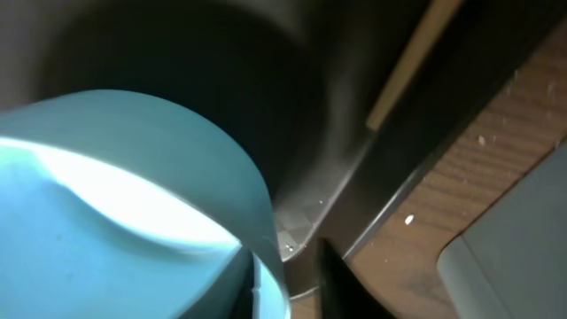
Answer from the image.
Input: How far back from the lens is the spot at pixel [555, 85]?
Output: Approximately 8.3cm
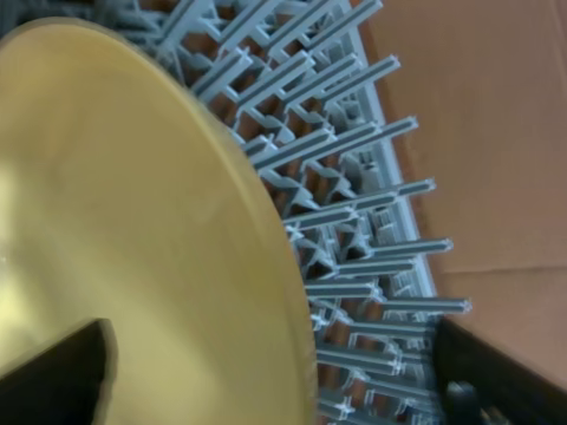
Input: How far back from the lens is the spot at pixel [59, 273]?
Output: Approximately 15.9cm
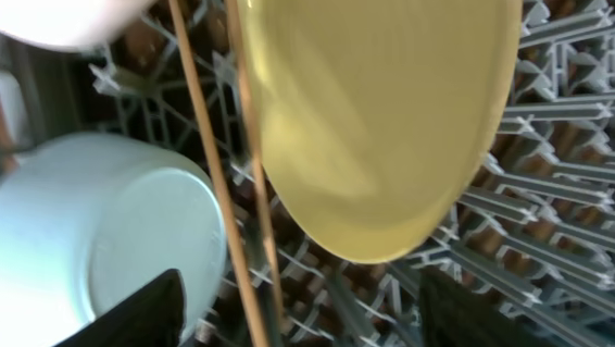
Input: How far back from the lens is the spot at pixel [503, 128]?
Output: Approximately 28.5cm
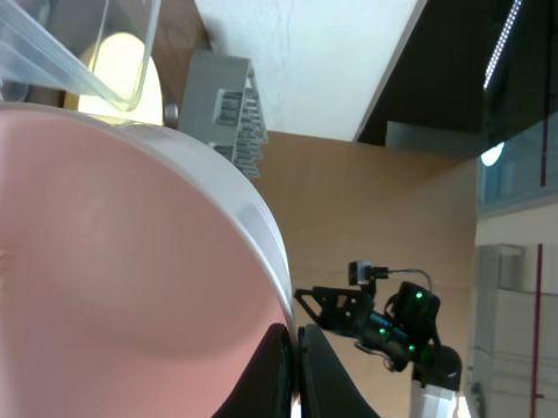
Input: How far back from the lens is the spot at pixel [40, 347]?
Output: Approximately 14.6cm
